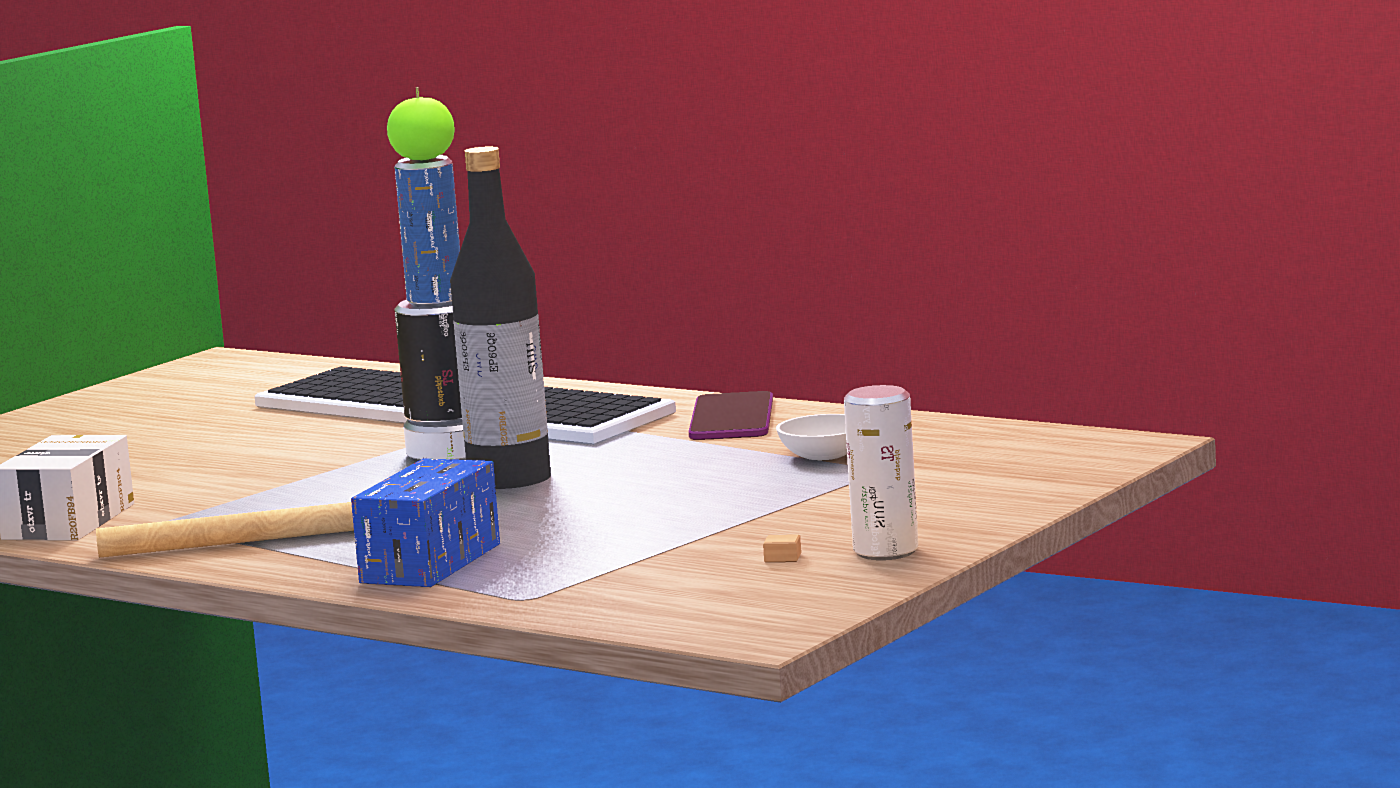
**Question:** What's the range from the camera to the surface at [886, 525]? Reply in plain English.
**Answer:** The depth is 266 cm.

**Question:** How far does the camera sit from the box @ [64, 487]? Reply in plain English.
**Answer:** Roughly 290 cm.

**Question:** Depth reading at the surface at [240, 7]? Reply in plain English.
**Answer:** I'd say 596 cm.

